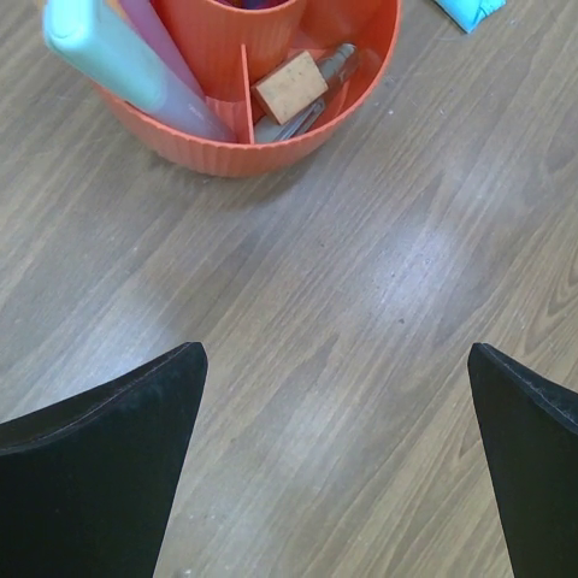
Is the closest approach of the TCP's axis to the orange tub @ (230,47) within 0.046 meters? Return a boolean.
False
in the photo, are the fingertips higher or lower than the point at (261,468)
Higher
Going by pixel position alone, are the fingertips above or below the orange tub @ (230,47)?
Below
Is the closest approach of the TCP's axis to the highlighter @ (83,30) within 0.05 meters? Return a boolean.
False
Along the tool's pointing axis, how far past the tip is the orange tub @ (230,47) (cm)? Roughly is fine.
12 centimeters
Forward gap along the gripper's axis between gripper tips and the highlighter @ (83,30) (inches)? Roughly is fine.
3 inches
